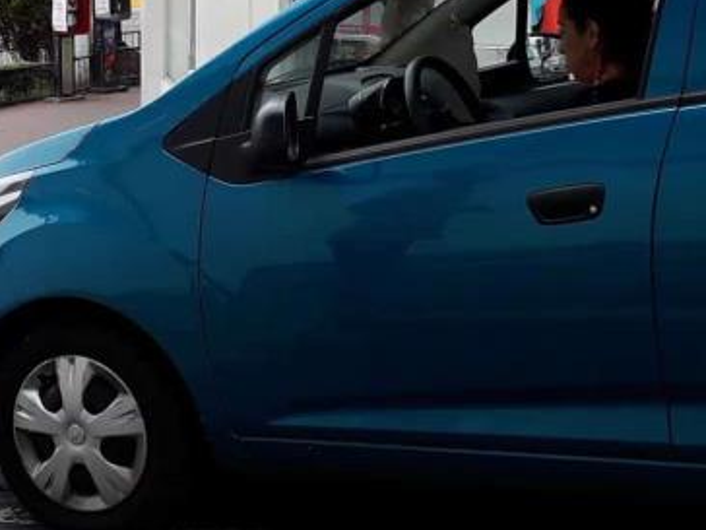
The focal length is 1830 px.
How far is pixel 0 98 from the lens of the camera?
20338 mm

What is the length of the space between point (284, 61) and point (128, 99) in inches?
635

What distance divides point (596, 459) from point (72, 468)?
4.90ft

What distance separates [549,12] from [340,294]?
117cm

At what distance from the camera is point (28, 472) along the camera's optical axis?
5.22m

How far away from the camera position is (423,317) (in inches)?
182

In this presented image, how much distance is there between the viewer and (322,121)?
15.8 ft

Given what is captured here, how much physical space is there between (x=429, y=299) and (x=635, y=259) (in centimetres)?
54

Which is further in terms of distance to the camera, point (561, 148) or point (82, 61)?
point (82, 61)

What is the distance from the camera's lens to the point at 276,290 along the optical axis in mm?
4761

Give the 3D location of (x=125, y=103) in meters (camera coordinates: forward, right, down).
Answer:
(20.47, -2.57, -1.81)

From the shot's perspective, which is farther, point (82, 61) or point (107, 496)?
point (82, 61)

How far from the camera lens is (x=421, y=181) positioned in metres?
4.60

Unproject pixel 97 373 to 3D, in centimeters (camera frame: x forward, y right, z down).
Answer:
(507, -71, 30)

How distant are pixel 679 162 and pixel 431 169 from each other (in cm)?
62

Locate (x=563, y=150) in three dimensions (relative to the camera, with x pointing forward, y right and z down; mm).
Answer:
(4464, 509, -278)

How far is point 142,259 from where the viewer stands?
194 inches

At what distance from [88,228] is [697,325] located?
167 cm

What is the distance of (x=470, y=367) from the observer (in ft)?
15.2

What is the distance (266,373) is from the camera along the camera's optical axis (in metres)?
4.85
